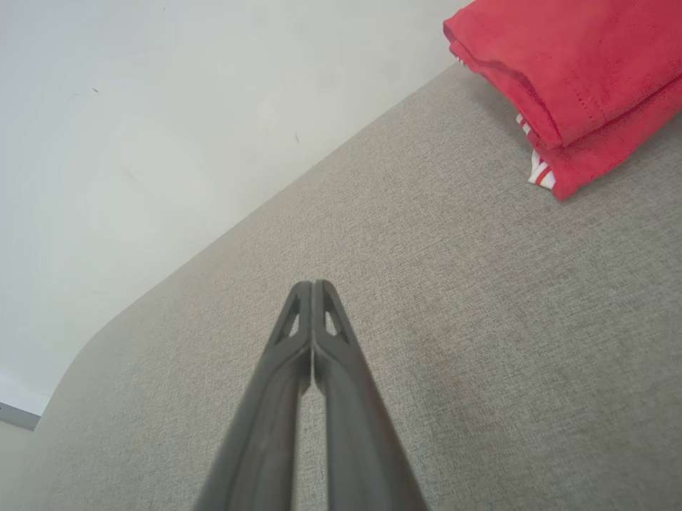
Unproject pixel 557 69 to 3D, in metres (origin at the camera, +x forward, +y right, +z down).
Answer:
(0.165, 0.098, -0.084)

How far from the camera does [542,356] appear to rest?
0.142 m

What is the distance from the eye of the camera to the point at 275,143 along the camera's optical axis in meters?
0.579

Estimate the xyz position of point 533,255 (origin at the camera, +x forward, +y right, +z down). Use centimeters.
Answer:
(17.1, 9.2, 0.0)

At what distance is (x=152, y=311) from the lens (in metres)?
0.438

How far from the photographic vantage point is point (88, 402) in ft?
1.257

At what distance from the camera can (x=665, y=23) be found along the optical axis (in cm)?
15.3

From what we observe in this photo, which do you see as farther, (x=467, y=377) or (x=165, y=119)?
(x=165, y=119)

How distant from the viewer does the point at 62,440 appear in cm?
36.7

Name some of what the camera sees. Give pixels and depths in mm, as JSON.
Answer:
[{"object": "folded red garment", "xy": [588, 79], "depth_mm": 159}]

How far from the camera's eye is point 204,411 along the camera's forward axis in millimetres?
240

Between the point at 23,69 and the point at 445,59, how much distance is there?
60.8cm

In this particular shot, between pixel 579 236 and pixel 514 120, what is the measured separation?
11.4 centimetres

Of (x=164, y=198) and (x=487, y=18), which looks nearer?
(x=487, y=18)

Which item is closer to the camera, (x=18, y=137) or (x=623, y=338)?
(x=623, y=338)

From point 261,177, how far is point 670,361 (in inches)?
22.90

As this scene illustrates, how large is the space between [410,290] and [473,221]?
0.178 ft

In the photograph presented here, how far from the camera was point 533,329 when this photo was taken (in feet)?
0.494
